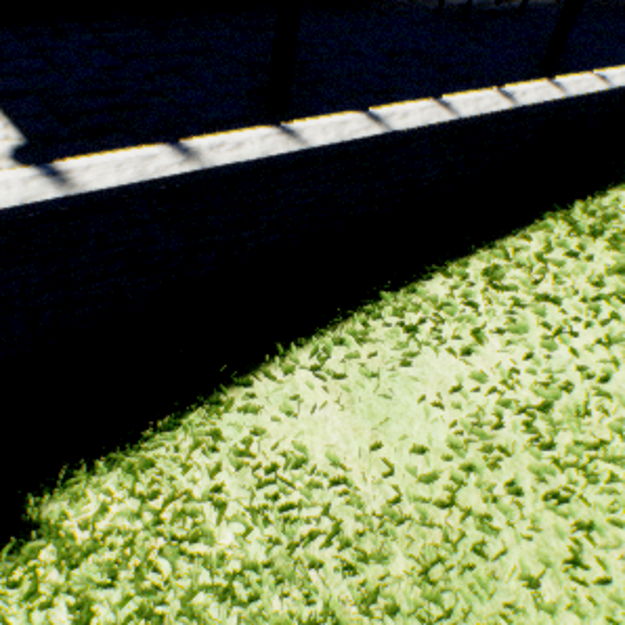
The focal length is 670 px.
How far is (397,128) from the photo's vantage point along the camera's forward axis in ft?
16.6

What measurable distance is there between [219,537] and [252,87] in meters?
5.16

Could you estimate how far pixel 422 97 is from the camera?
7883 mm

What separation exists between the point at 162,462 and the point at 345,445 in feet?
3.58

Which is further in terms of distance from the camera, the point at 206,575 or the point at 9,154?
the point at 9,154

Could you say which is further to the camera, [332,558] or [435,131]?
[435,131]

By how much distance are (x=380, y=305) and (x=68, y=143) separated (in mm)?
2936

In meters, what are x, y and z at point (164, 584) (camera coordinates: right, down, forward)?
(-0.74, 1.37, 3.35)

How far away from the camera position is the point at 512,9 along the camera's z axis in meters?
12.1

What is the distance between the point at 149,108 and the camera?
6.40 m

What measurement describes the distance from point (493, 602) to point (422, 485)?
2.44 feet

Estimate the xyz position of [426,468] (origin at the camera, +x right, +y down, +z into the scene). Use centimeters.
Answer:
(69, 94, 402)

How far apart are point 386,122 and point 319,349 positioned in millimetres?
1786

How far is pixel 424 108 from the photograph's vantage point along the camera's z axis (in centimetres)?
531

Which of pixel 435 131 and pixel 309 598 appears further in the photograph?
pixel 435 131

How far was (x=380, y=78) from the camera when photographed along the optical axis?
26.7 ft

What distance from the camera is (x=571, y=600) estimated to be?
11.5 ft

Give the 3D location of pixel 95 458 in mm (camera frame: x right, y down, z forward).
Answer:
(-1235, 830, 3808)

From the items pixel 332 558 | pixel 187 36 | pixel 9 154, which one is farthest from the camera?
pixel 187 36

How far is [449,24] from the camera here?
10607 mm

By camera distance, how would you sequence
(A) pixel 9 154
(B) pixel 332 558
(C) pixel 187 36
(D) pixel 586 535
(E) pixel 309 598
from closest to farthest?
(E) pixel 309 598 → (B) pixel 332 558 → (D) pixel 586 535 → (A) pixel 9 154 → (C) pixel 187 36

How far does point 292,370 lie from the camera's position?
441cm

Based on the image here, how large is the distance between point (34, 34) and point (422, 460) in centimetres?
628
